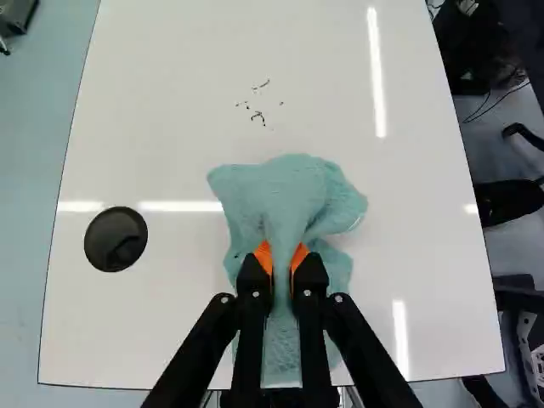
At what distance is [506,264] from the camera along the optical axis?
3.321 feet

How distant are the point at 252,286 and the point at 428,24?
51.0 centimetres

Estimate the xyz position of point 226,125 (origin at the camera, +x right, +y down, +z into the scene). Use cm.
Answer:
(-8.1, -13.2, 30.6)

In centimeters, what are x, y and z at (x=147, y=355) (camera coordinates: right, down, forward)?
(-16.7, 18.1, 25.1)

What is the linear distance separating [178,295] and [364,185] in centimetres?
29.3

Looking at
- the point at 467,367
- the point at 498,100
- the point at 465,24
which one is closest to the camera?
the point at 467,367

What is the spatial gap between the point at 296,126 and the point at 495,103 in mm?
1657

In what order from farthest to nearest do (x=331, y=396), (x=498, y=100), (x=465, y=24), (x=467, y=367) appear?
(x=498, y=100) → (x=465, y=24) → (x=467, y=367) → (x=331, y=396)

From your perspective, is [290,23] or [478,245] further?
[290,23]

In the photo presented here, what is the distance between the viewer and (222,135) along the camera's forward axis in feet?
0.995

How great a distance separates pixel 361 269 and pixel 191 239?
0.760ft

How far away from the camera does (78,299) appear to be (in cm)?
26.4

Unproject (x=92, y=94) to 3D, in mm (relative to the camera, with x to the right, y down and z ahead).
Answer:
(-305, -192, 320)

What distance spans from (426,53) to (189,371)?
1.628 feet

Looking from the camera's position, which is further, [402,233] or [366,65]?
[366,65]

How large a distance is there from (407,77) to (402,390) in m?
0.404

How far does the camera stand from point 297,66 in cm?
32.3

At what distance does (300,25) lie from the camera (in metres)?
0.338

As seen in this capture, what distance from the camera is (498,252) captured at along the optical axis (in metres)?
1.024

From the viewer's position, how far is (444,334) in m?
0.250

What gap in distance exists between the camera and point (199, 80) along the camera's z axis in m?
0.321

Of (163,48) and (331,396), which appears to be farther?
(163,48)

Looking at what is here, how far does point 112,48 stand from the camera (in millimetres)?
336
